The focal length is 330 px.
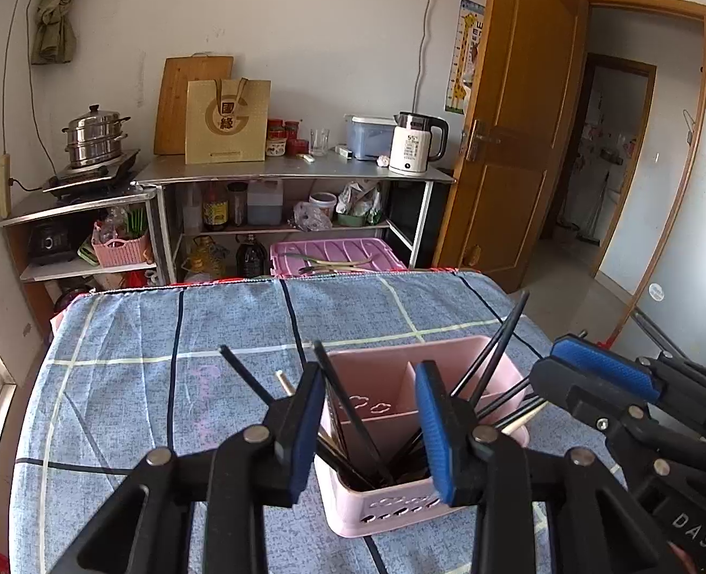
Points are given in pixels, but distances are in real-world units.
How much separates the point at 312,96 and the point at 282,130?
0.218m

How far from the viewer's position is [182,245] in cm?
132.7

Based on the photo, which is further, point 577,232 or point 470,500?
point 577,232

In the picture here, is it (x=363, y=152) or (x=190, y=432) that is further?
(x=363, y=152)

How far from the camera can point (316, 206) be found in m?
1.467

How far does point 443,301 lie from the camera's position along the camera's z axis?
54.2 cm

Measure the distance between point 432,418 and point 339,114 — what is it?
155.3cm

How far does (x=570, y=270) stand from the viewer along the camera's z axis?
245.1cm

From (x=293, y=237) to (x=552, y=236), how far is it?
2.812 m

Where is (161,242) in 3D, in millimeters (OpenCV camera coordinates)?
(-683, -156, 1037)

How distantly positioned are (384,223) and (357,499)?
1508mm

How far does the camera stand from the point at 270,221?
143.8 centimetres

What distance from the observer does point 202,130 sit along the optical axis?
3.356 feet

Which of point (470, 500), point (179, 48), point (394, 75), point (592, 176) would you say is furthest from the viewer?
point (592, 176)

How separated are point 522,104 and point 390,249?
0.930 m

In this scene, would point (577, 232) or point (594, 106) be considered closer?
point (594, 106)

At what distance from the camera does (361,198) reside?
60.03 inches

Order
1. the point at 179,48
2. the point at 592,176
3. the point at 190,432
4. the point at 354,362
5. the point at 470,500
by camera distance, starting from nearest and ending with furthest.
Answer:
the point at 470,500 < the point at 354,362 < the point at 190,432 < the point at 179,48 < the point at 592,176

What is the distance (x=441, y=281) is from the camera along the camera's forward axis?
1.940ft

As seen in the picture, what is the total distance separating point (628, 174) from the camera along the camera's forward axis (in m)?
1.899

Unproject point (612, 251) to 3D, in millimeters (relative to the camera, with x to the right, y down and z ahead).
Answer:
(2230, -302, 2206)

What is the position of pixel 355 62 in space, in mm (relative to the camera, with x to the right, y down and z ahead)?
(2, -1030, 1278)

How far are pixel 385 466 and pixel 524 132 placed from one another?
157.3 centimetres
